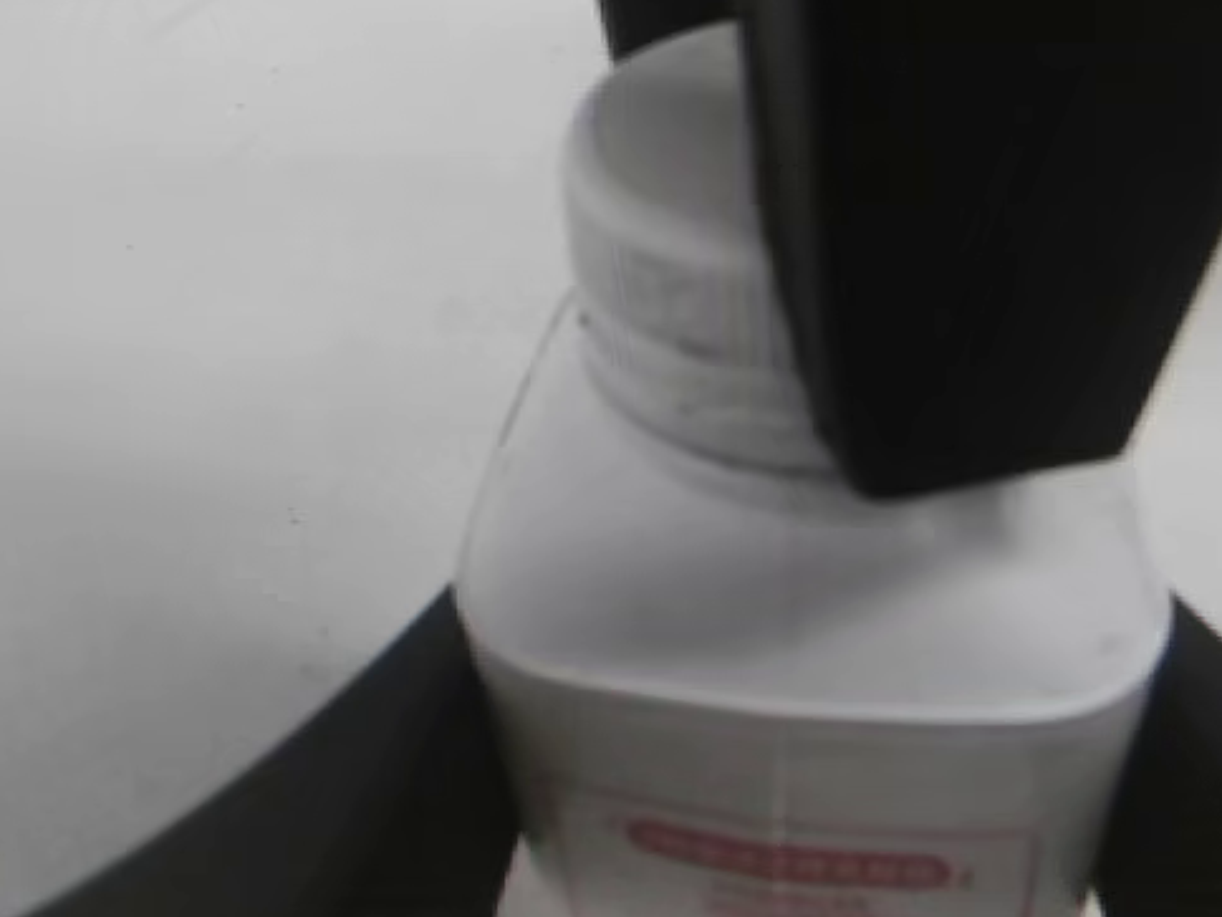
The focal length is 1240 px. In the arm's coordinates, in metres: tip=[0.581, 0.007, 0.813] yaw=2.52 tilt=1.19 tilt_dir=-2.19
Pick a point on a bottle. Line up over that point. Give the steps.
Bottle: at (814, 678)
Going straight down, the gripper lands at: (801, 651)
Gap right in the picture ≈ 0.001 m
Gap up in the picture ≈ -0.018 m
Picture right, in the arm's axes = (cos(yaw), sin(yaw)) = (cos(2.52), sin(2.52)) = (-0.813, 0.582)
Picture up, in the arm's axes = (-sin(yaw), cos(yaw)) = (-0.582, -0.813)
Move = gap right × picture right + gap up × picture up = 0.001 × (-0.813, 0.582) + (-0.018) × (-0.582, -0.813) = (0.010, 0.015) m
Goal = tip + move = (0.581, 0.007) + (0.010, 0.015) = (0.591, 0.022) m
Length of the move = √(0.010² + 0.015²) = 0.018 m
Lined up before the move (within 0.02 m)? 0.018 < 0.02, so yes
